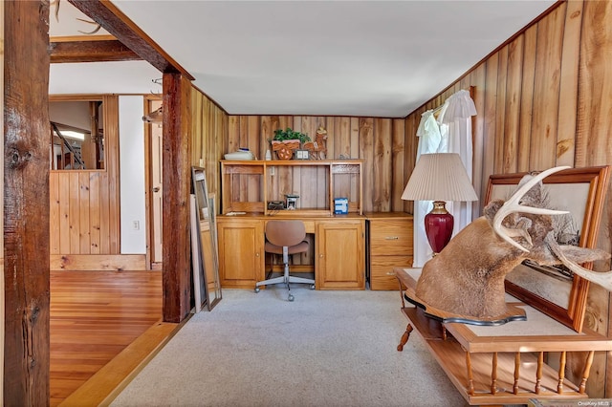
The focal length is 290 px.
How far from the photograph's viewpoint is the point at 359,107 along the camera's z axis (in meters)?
3.43

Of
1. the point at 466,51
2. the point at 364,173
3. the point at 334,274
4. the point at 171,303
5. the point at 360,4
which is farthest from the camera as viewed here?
the point at 364,173

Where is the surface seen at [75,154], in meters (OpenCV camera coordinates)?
(-2.96, -0.63, 3.66)

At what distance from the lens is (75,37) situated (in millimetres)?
2178

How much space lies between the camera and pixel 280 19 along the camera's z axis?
64.1 inches

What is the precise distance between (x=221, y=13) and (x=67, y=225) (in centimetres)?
351

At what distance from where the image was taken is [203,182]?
9.56ft

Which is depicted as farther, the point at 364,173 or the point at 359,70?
the point at 364,173

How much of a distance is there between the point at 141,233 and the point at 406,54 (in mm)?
3486

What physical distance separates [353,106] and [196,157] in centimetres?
187

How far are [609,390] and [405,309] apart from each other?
926mm

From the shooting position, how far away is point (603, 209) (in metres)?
1.22

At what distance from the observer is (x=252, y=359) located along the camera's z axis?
6.25ft

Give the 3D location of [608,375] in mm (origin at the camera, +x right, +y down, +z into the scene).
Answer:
(1272, 725, 1201)

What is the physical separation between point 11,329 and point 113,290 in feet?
7.61

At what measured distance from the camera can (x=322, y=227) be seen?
3.23m

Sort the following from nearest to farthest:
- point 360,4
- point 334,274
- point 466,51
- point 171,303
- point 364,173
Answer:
point 360,4 < point 466,51 < point 171,303 < point 334,274 < point 364,173

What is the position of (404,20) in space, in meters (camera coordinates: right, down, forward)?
(0.56, -1.05, 1.64)

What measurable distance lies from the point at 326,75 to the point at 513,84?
1356 mm

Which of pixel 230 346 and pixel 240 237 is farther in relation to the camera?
pixel 240 237

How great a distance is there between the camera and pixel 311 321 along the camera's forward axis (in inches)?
96.5

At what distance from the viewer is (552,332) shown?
1.12m

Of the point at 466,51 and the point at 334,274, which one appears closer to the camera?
the point at 466,51
